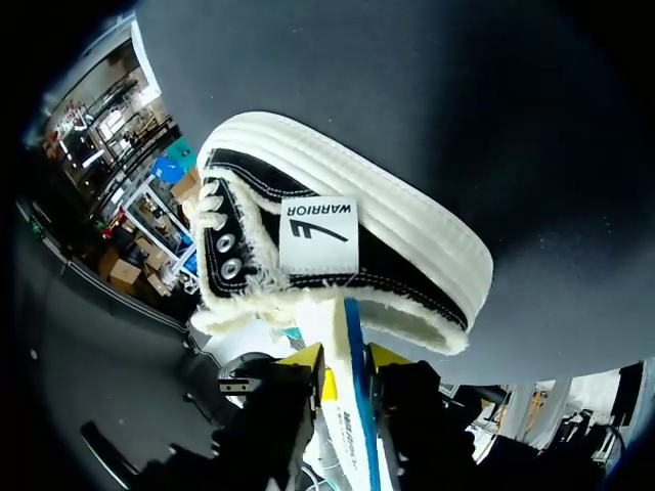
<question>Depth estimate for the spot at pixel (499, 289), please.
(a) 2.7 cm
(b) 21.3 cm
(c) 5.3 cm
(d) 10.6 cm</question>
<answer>d</answer>
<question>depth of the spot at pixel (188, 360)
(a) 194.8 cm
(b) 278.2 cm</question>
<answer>b</answer>
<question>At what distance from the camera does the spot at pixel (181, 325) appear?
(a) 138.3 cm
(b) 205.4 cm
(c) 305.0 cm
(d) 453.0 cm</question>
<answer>c</answer>
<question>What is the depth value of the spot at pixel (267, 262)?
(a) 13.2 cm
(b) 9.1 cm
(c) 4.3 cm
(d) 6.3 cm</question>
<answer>b</answer>
